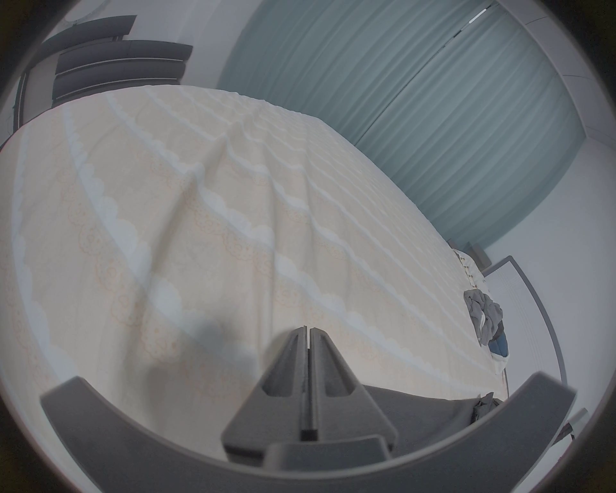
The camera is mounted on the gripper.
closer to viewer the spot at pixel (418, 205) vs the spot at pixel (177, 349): the spot at pixel (177, 349)
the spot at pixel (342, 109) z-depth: 1083 mm
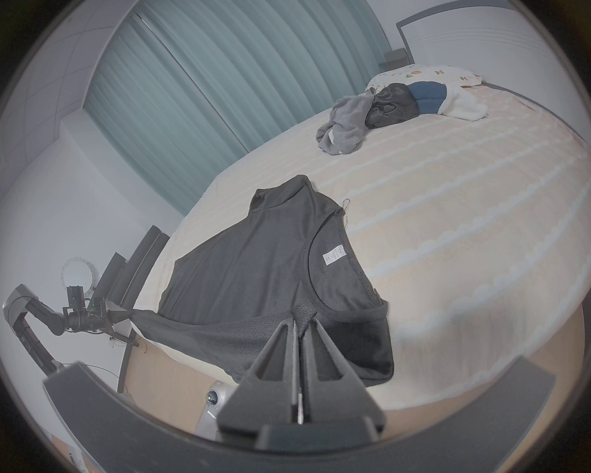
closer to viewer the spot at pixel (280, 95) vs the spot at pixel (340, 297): the spot at pixel (340, 297)
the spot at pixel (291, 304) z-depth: 202 mm
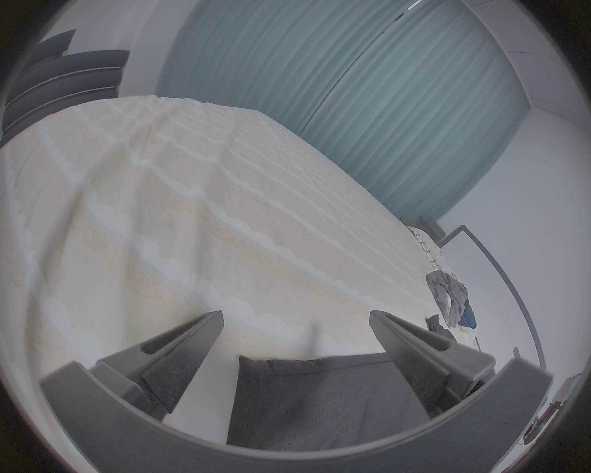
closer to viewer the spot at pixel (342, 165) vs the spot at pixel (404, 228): the spot at pixel (404, 228)
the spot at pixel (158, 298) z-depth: 77 mm
